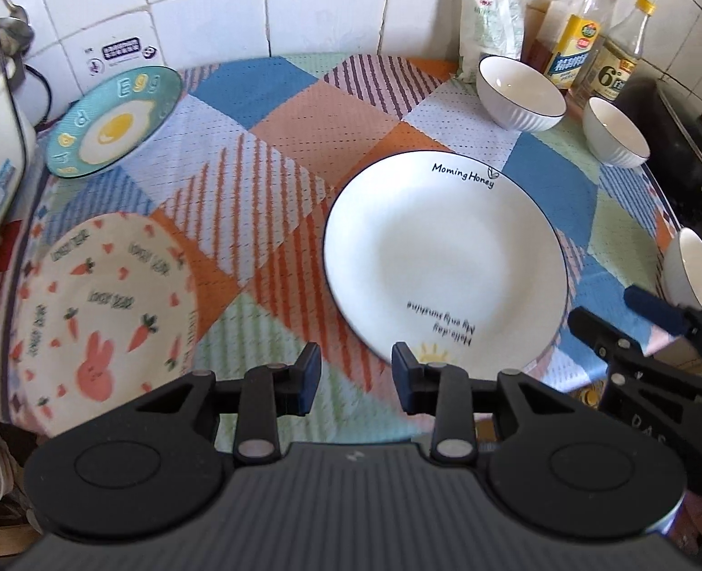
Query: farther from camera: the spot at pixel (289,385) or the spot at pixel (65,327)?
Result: The spot at pixel (65,327).
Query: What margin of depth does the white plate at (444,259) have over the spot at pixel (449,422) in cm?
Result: 19.9cm.
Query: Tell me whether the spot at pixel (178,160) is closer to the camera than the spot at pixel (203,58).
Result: Yes.
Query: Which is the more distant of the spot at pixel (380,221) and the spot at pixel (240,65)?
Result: The spot at pixel (240,65).
